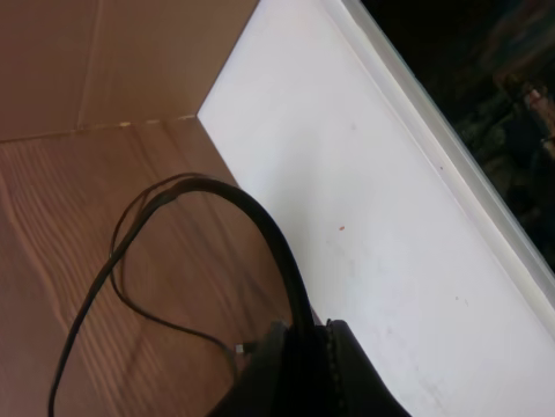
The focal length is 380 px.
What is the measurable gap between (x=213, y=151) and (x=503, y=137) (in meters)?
2.046

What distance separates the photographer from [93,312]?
0.517m

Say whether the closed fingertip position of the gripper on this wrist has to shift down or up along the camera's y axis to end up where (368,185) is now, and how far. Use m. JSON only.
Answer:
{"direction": "up", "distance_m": 0.066}

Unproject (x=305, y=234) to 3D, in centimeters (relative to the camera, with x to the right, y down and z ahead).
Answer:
(5.1, 4.5, 65.2)

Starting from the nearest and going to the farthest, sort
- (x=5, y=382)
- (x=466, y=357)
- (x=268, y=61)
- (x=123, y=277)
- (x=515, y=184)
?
(x=5, y=382)
(x=466, y=357)
(x=123, y=277)
(x=268, y=61)
(x=515, y=184)

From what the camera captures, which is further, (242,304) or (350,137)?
(242,304)

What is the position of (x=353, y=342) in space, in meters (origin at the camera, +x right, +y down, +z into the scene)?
(0.016, 0.028, 0.078)

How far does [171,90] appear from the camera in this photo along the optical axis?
0.653 meters

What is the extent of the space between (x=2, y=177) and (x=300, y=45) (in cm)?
45.1

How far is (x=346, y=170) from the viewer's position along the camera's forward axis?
1.821 ft

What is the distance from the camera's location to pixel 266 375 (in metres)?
0.066

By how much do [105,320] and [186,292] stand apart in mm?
116

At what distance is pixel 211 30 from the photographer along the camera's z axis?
56.9cm

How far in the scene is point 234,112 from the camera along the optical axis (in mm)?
688

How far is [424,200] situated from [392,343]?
0.248 meters

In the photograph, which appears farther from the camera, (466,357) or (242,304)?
(242,304)

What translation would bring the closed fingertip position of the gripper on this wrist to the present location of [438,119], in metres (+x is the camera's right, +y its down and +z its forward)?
(0.199, -0.147, 0.369)

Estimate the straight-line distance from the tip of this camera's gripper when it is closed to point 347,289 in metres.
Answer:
0.546

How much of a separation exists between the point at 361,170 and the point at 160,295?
0.347 meters

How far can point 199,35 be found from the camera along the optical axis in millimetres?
567

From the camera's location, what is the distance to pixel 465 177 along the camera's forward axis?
445 millimetres

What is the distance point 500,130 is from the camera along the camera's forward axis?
6.988 ft

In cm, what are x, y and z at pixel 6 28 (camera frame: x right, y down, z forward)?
(-28.2, -18.8, 41.5)

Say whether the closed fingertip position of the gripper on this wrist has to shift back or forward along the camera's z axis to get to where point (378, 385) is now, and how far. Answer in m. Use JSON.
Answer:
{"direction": "back", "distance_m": 0.033}

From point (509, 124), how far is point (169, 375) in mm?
2300

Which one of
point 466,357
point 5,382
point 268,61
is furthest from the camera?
point 268,61

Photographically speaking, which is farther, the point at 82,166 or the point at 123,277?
the point at 82,166
